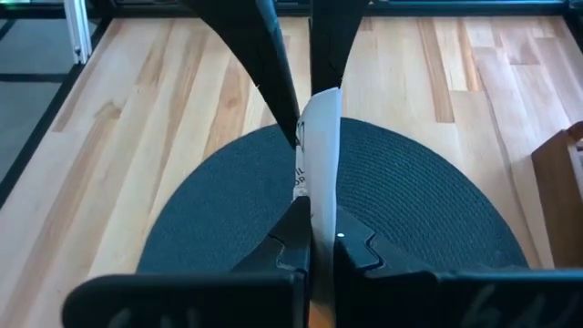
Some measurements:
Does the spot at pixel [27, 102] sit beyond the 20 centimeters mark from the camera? yes
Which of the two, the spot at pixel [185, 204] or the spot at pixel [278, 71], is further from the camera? The spot at pixel [185, 204], by depth.
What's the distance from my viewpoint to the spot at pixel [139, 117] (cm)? 40 centimeters, roughly.
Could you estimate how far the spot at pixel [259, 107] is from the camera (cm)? 40 centimeters, roughly.
